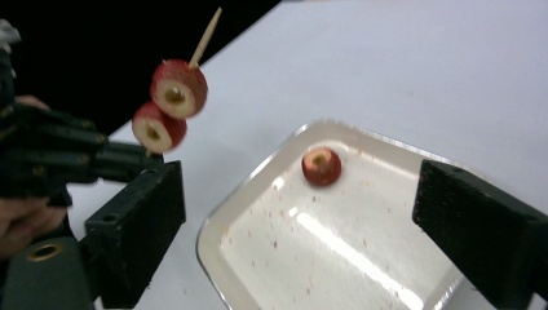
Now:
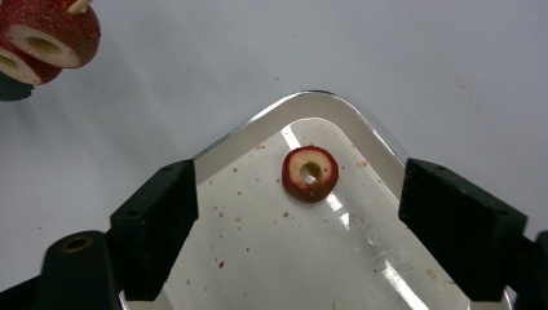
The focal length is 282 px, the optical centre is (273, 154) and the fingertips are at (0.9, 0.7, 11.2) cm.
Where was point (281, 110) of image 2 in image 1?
[296, 140]
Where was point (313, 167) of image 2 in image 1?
[320, 157]
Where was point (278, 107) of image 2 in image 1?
[294, 138]
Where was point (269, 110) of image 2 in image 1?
[288, 140]
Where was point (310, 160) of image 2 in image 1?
[317, 153]
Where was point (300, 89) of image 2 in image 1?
[307, 121]
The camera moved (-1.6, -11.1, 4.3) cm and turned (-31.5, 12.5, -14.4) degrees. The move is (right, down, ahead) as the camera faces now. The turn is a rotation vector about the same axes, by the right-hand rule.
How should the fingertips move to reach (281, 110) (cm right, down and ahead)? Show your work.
Match in image 1: (296, 140)
Lens distortion: small
With the camera's turn undone = (296, 140) rotated by (31.5, -12.5, 14.4) degrees = (258, -38)
Parallax in y = -38 − 110 = -148 px
Pixels from centre = -38 − 154 = -192 px
Depth = (focal length × move down − pixels from centre × move ahead) ÷ parallax = (282 × (-11.1) − (-192) × 4.3) ÷ (-148) = (-3130.2 − (-825.6)) ÷ (-148) = -2304.6 ÷ (-148) = 15.6 cm
Right of the camera = (x − centre x) × depth ÷ focal length = (281 − 273) × 15.6 ÷ 282 = 0.4 cm
Down from the camera = (y − centre y) × depth ÷ focal length = (110 − 154) × 15.6 ÷ 282 = -2.4 cm
Offset = (right, down, depth) − fingertips = (0.4, -2.4, 15.6) − (0.9, 0.7, 11.2) = (-0.5, -3.1, 4.4) cm
Would the fingertips close on that exact spot? no
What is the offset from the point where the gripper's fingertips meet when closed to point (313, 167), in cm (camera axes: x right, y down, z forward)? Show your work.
Match in image 1: (320, 157)
Lens distortion: small
With the camera's turn undone = (320, 157) rotated by (31.5, -12.5, 14.4) degrees = (279, -6)
Parallax in y = -6 − 167 = -173 px
Pixels from centre = -6 − 154 = -160 px
Depth = (focal length × move down − pixels from centre × move ahead) ÷ parallax = (282 × (-11.1) − (-160) × 4.3) ÷ (-173) = (-3130.2 − (-688)) ÷ (-173) = -2442.2 ÷ (-173) = 14.1 cm
Right of the camera = (x − centre x) × depth ÷ focal length = (313 − 273) × 14.1 ÷ 282 = 2.0 cm
Down from the camera = (y − centre y) × depth ÷ focal length = (167 − 154) × 14.1 ÷ 282 = 0.6 cm
Offset = (right, down, depth) − fingertips = (2.0, 0.6, 14.1) − (0.9, 0.7, 11.2) = (1.1, -0.1, 2.9) cm
Would the fingertips close on that exact spot? no
